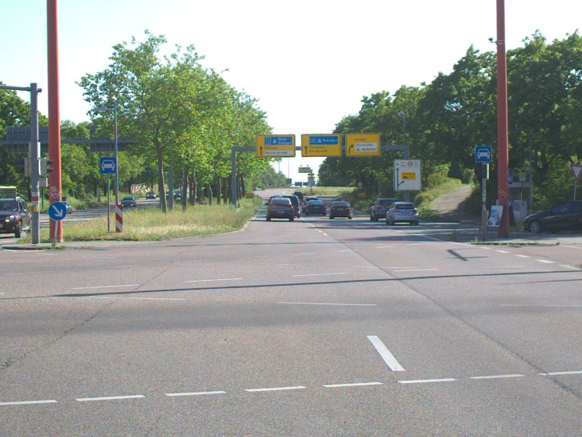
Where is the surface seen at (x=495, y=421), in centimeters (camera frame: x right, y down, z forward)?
(146, 144, 997)

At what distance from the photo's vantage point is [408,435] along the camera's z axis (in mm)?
9303

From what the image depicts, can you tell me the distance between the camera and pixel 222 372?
489 inches

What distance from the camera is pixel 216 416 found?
10017mm

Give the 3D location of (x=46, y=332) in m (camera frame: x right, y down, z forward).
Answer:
(-2.82, 1.31, 15.96)

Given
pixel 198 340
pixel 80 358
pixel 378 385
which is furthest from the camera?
pixel 198 340

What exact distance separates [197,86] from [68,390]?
69078 mm

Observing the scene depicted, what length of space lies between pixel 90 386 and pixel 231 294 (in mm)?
10352

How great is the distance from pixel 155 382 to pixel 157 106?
67400 mm

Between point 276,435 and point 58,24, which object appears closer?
point 276,435

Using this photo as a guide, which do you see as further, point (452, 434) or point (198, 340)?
point (198, 340)

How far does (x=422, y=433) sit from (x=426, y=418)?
0.46 m

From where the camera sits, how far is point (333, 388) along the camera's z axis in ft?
37.6

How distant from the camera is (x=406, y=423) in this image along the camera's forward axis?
9.73 m

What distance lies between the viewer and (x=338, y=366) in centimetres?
1297

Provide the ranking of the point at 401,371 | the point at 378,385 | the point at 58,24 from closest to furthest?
the point at 378,385, the point at 401,371, the point at 58,24

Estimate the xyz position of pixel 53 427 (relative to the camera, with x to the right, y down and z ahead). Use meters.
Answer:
(-1.65, 1.45, 9.62)

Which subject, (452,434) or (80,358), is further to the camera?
(80,358)

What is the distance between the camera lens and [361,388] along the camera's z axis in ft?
37.8

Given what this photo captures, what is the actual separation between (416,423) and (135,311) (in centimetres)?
952

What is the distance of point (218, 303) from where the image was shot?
799 inches

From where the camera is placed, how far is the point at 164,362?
13091 millimetres

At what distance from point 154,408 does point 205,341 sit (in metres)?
4.54
